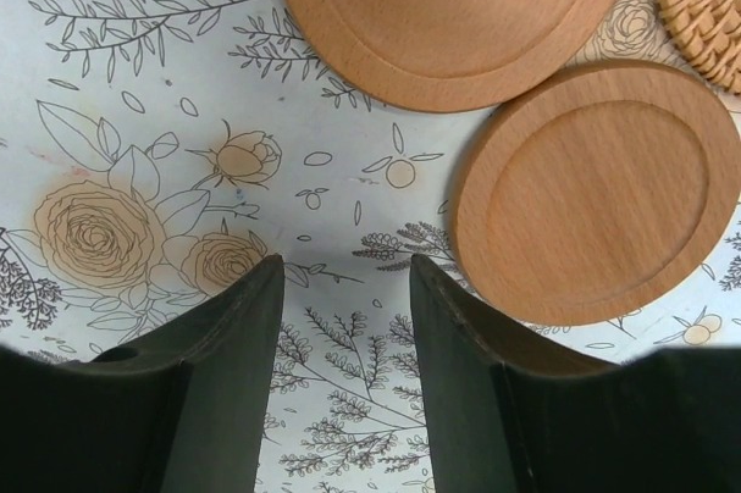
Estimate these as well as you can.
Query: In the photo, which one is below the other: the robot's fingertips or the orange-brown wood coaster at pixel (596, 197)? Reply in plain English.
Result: In the photo, the robot's fingertips are below the orange-brown wood coaster at pixel (596, 197).
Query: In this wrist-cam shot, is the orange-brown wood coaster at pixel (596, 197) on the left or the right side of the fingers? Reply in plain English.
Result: Relative to the end effector, the orange-brown wood coaster at pixel (596, 197) falls on the right.
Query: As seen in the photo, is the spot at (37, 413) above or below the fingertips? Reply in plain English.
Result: The spot at (37, 413) appears below the fingertips in the photo.
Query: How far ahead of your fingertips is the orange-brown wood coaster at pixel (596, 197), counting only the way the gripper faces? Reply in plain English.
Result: To be level with the orange-brown wood coaster at pixel (596, 197), the gripper must still advance 1.5 centimeters.
